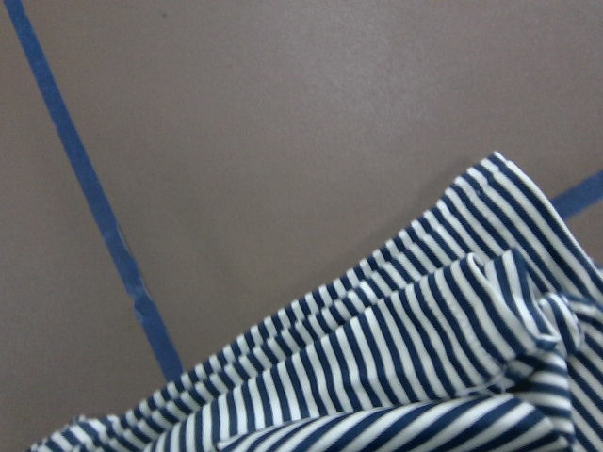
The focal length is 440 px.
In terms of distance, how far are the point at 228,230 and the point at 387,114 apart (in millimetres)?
89

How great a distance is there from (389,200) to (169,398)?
12.1 cm

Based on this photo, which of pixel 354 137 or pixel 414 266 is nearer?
pixel 414 266

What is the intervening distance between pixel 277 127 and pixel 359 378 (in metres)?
0.12

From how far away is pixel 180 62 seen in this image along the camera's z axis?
0.22 m

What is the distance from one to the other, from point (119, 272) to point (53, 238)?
1.62 inches

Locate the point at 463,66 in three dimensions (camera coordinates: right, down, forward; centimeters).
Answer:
(7.2, -7.1, 19.5)

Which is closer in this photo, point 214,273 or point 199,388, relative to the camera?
point 199,388

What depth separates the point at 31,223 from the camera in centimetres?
21.7

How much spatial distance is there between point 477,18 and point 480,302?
133 millimetres

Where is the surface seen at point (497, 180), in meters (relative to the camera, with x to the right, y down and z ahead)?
(0.075, -0.017, 0.167)

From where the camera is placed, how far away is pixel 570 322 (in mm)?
147

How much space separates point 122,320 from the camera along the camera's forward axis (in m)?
0.20

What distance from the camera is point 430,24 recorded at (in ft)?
0.67

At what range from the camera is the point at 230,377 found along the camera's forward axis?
169 millimetres

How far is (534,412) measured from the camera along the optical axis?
0.432ft

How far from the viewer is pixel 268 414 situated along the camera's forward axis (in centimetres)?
15.8

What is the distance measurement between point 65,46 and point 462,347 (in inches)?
9.76

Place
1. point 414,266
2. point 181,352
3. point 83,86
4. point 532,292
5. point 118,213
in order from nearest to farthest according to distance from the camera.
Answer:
point 532,292 < point 414,266 < point 181,352 < point 118,213 < point 83,86

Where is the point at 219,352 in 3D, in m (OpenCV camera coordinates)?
(-0.033, 0.050, 0.172)

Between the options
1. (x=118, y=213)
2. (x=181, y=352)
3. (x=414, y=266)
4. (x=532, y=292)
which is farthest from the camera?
(x=118, y=213)

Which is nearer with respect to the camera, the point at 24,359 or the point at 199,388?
the point at 199,388

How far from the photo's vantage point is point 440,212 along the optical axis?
6.78 inches
